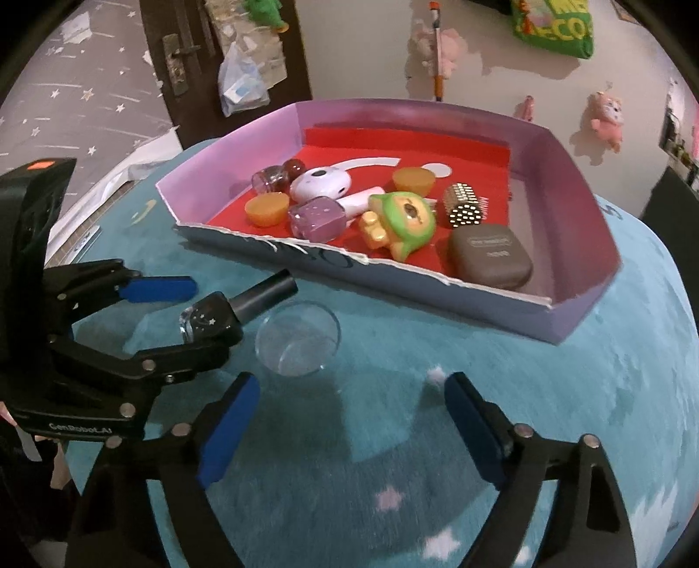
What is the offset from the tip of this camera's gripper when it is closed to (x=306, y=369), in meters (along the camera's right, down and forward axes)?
(-0.023, -0.002, 0.004)

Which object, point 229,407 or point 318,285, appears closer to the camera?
point 229,407

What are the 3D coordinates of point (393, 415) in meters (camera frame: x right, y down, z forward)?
(0.020, 0.051, 0.115)

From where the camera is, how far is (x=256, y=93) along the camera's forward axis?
27.94 inches

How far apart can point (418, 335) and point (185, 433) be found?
0.116m

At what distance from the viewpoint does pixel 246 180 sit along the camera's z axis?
25.9cm

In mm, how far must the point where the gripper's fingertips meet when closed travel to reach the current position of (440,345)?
48

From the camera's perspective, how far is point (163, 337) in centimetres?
15.7

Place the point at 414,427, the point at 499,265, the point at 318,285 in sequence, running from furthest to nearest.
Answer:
the point at 318,285 > the point at 499,265 > the point at 414,427

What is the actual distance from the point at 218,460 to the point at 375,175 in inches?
10.21

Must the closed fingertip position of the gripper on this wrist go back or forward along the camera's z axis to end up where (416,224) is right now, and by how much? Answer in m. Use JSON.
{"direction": "forward", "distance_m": 0.020}

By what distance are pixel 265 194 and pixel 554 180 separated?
0.252 m

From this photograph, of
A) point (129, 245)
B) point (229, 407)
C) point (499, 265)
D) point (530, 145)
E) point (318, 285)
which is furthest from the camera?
point (129, 245)

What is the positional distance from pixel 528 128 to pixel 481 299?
0.228m

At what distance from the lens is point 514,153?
0.704 feet

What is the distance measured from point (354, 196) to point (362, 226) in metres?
0.050

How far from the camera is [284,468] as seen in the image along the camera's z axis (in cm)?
10.4

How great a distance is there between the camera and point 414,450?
103 millimetres

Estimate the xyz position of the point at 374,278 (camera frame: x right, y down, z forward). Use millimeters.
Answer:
(13, -13, 139)

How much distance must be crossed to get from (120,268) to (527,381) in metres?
0.266

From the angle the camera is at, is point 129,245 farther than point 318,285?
Yes

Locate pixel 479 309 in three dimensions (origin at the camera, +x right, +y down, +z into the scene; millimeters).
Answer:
(64, 3, 123)

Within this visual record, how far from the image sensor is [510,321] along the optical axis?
11.9 cm

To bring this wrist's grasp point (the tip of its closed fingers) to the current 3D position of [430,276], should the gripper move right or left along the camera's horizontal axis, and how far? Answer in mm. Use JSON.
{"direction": "right", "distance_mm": 34}

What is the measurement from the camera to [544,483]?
3.13 inches

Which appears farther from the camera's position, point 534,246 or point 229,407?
point 534,246

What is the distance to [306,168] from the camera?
0.810 feet
